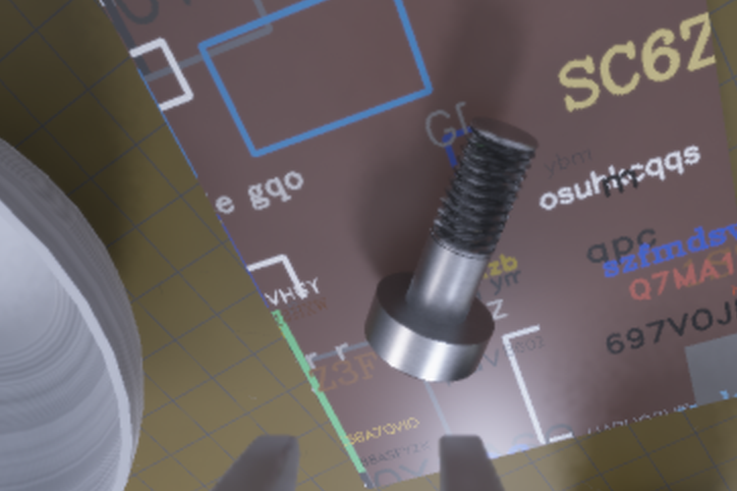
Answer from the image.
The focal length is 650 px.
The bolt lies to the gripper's right.
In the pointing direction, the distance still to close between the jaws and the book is four inches.
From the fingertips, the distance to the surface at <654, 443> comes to eight inches.
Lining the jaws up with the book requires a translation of zero inches right and two inches up.
